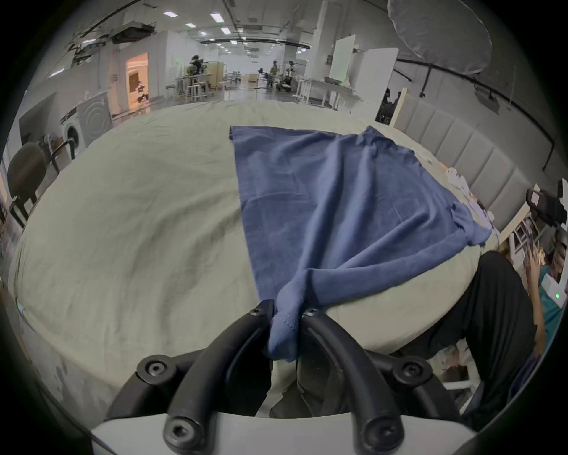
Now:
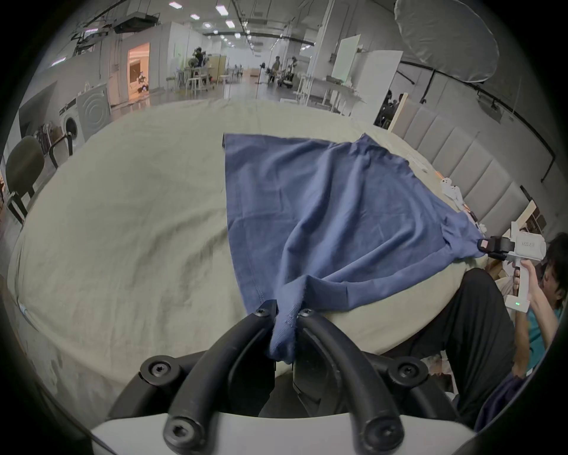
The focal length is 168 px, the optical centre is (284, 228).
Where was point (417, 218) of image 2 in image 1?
[429, 202]
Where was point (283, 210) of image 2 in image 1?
[298, 191]
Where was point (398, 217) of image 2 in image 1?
[412, 201]
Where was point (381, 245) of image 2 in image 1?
[400, 226]
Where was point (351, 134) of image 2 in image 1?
[355, 128]
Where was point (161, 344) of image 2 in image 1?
[162, 339]
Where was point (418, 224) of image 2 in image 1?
[431, 207]
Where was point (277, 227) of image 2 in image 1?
[294, 207]
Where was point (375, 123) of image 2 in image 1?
[376, 120]
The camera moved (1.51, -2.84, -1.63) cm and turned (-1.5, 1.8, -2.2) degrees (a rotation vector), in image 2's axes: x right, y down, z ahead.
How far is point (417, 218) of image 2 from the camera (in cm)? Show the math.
Same point in image 1: (429, 202)
Lens distortion: too large to triangulate
Depth by eye ≈ 31.1 cm
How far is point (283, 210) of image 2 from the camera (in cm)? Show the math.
Same point in image 1: (298, 191)
Lens distortion: small
With the camera's turn undone = (298, 191) rotated by (1.5, -1.8, 2.2) degrees = (294, 187)
Shift in y = 187 - 210 = -23 px
Pixels from centre = 187 - 228 = -41 px
Depth = (focal length · move down - pixels from centre · move ahead) / shift = (168 · (-2.84) - (-41) · (-1.63)) / (-23) = (-477.12 - 66.83) / (-23) = -543.95 / (-23) = 23.7 cm
